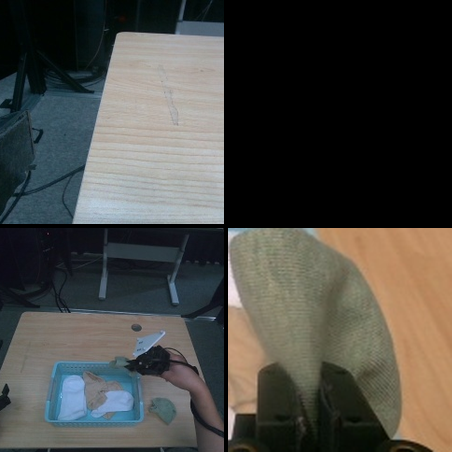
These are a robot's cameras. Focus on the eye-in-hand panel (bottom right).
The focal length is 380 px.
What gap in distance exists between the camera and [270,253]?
0.315 feet

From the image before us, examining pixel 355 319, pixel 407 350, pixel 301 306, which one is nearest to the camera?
pixel 301 306

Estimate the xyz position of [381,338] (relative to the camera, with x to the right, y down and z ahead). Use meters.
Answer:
(0.013, 0.000, 0.135)

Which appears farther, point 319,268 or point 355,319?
point 355,319

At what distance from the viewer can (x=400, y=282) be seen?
393 millimetres

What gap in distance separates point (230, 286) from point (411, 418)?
19.0 centimetres

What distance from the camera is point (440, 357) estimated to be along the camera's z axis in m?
0.366

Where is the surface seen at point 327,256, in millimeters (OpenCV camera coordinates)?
(-4, -23, 109)

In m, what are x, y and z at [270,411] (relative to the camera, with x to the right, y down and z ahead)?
(-0.015, 0.016, 0.081)

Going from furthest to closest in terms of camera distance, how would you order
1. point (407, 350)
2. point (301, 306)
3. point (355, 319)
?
point (407, 350)
point (355, 319)
point (301, 306)

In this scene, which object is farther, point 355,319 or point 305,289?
point 355,319

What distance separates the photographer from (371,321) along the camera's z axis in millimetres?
133

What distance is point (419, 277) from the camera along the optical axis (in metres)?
0.404

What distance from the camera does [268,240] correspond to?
0.314 feet

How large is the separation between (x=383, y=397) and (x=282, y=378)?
0.051 meters

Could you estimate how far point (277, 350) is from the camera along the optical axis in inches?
4.09

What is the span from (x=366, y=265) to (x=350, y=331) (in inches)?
10.57

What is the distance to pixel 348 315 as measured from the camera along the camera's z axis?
0.130 m

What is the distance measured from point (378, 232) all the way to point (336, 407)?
14.01 inches

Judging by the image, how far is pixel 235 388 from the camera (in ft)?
0.886

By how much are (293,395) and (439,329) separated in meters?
0.309
